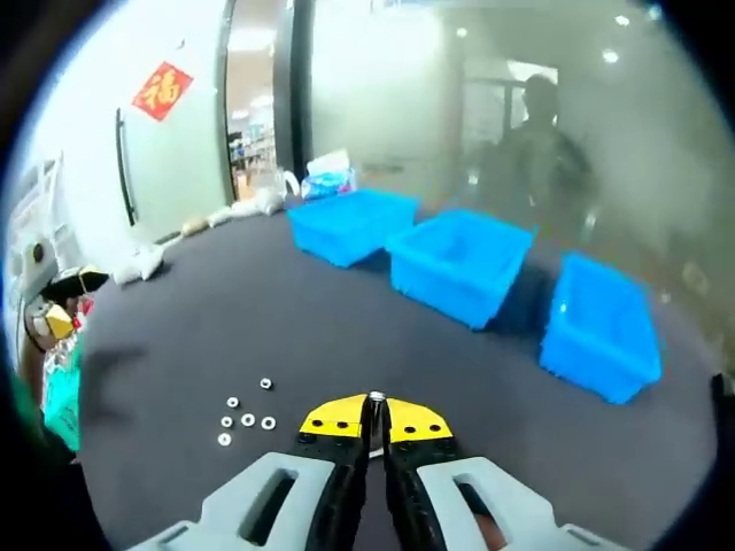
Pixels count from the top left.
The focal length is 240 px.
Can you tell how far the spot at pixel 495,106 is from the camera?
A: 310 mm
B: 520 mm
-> A
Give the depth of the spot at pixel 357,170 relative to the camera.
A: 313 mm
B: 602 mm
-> B
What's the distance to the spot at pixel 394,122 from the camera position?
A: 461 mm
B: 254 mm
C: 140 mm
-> A
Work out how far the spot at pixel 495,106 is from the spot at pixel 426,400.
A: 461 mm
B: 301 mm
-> A
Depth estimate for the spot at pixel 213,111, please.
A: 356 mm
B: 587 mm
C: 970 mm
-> C
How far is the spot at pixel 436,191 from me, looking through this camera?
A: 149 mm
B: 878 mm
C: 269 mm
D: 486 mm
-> D
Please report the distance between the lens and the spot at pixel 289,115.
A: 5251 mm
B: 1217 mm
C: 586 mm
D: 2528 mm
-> C
